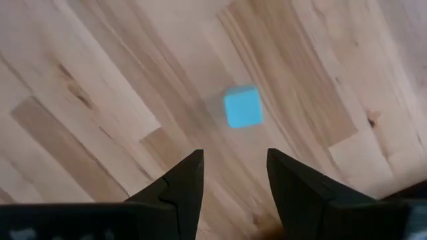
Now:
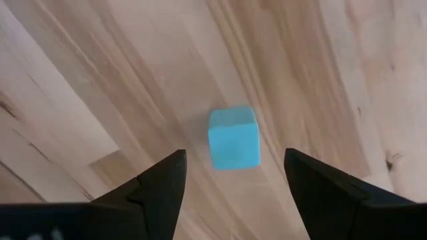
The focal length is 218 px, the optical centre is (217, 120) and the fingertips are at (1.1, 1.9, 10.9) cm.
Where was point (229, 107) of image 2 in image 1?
[237, 86]
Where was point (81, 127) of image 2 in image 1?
[134, 111]
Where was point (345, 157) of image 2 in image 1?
[333, 117]
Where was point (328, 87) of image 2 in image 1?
[310, 64]
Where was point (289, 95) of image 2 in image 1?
[281, 73]
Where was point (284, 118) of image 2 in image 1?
[280, 91]
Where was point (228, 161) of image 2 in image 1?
[239, 120]
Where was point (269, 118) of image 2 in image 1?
[268, 92]
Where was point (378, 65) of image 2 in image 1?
[345, 43]
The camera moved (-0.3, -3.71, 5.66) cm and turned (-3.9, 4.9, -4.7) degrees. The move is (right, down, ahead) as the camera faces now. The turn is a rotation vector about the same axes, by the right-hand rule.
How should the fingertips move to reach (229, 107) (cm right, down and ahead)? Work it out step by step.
Match in image 1: (237, 86)
Lens distortion: small
Without the rotation = (237, 86) rotated by (3.9, -4.9, 4.7) degrees = (222, 72)
Shift in y = 72 - 107 = -35 px
Pixels from centre = 72 - 120 = -48 px
Depth = (focal length * move down - pixels from centre * move ahead) / shift = (218 * (-3.71) - (-48) * 5.66) / (-35) = (-808.78 - (-271.68)) / (-35) = -537.1 / (-35) = 15.3 cm
Right of the camera = (x - centre x) * depth / focal length = (229 - 217) * 15.3 / 218 = 0.8 cm
Down from the camera = (y - centre y) * depth / focal length = (107 - 120) * 15.3 / 218 = -0.9 cm
Offset = (right, down, depth) - fingertips = (0.8, -0.9, 15.3) - (1.1, 1.9, 10.9) = (-0.3, -2.8, 4.4) cm
Between the fingers? no
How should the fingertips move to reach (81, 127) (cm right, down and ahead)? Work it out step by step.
Match in image 1: (134, 111)
Lens distortion: small
Without the rotation = (134, 111) rotated by (3.9, -4.9, 4.7) degrees = (113, 88)
Shift in y = 88 - 127 = -39 px
Pixels from centre = 88 - 120 = -32 px
Depth = (focal length * move down - pixels from centre * move ahead) / shift = (218 * (-3.71) - (-32) * 5.66) / (-39) = (-808.78 - (-181.12)) / (-39) = -627.66 / (-39) = 16.1 cm
Right of the camera ≈ -10.2 cm
Down from the camera ≈ 0.5 cm
Offset = (right, down, depth) - fingertips = (-10.2, 0.5, 16.1) - (1.1, 1.9, 10.9) = (-11.3, -1.4, 5.2) cm
Between the fingers? no
